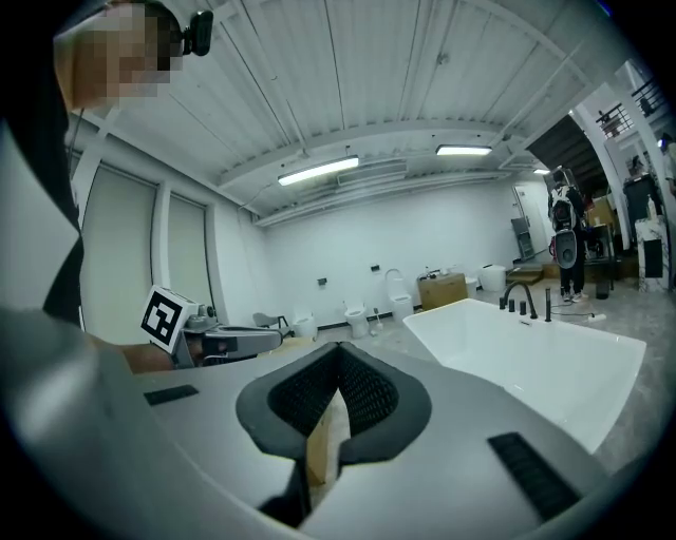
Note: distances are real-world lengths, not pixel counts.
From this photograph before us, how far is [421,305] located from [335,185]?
9.983 ft

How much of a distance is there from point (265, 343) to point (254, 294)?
2.849 m

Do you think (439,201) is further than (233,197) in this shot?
Yes

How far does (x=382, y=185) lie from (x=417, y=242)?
4.563 feet

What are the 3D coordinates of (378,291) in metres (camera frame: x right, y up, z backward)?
(0.829, -0.550, -3.249)

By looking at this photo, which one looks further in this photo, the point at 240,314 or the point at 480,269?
the point at 480,269

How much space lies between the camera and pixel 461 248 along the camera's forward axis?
3.065 metres

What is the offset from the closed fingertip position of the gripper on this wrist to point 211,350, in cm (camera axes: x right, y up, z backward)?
(-15.7, -5.8, -5.3)

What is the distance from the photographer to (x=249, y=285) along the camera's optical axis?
2591mm

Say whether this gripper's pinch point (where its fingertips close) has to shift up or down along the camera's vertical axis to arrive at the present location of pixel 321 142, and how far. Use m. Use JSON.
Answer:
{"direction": "up", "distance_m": 1.619}

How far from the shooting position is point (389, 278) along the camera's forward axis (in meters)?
3.036

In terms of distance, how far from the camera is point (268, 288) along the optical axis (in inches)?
125.29

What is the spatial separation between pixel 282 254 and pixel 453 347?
3442 millimetres

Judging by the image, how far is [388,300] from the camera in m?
3.217

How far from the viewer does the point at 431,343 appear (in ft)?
4.200

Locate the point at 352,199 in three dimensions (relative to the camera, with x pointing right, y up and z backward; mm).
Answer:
(293, 1437, -3349)

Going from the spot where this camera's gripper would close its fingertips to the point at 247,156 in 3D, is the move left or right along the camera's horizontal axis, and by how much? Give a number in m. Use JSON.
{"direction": "left", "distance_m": 1.255}

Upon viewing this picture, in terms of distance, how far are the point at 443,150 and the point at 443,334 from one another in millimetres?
2531

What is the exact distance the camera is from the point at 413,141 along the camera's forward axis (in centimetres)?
209.8

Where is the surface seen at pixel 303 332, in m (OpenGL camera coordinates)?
(-0.626, -1.203, -2.682)

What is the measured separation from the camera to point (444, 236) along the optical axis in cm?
312.5

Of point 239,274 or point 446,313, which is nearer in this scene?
point 446,313

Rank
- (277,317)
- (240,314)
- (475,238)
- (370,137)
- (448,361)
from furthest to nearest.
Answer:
(475,238) → (277,317) → (240,314) → (370,137) → (448,361)

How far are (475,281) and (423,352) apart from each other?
2.586 meters

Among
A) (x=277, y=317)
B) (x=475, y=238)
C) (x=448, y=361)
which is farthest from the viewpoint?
(x=475, y=238)

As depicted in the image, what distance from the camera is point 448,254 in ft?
10.174

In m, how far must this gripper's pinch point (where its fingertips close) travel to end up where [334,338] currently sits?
2.937
